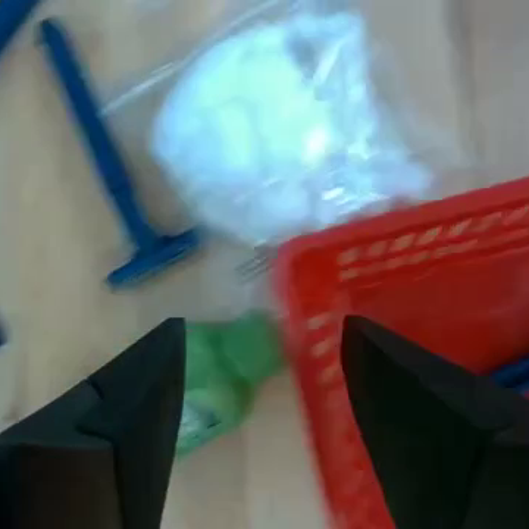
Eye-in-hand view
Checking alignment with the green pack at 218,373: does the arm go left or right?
Left.
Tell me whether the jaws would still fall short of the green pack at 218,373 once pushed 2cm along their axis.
Yes.
